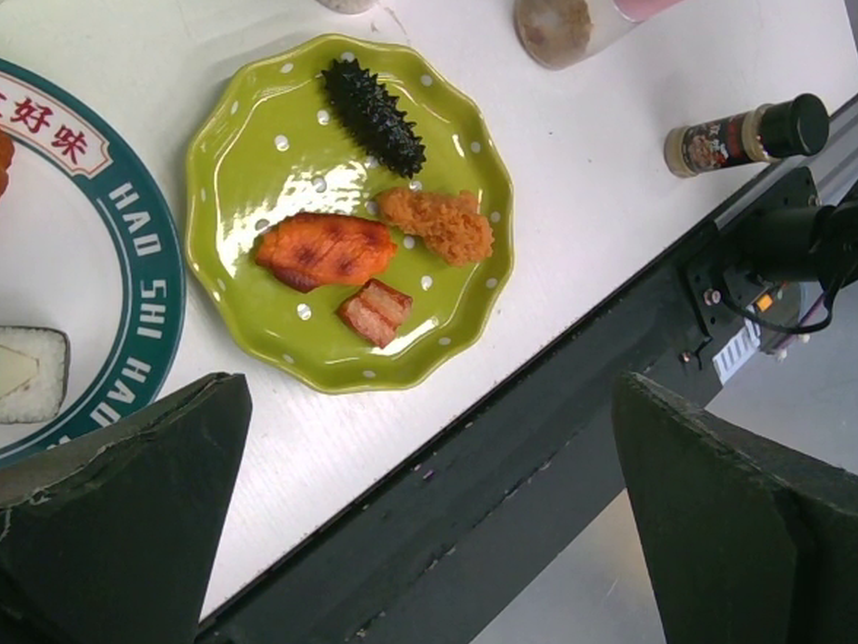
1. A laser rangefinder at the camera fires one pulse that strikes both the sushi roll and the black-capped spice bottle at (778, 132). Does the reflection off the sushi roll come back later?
No
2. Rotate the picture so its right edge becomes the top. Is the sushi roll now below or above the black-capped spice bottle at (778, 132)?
Below
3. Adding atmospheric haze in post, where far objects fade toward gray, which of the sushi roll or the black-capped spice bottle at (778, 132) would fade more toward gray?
The black-capped spice bottle
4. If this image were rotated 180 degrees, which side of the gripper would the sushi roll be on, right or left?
Right
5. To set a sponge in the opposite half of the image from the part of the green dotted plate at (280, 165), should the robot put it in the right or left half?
Right
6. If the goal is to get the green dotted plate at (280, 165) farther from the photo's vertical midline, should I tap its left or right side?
Right
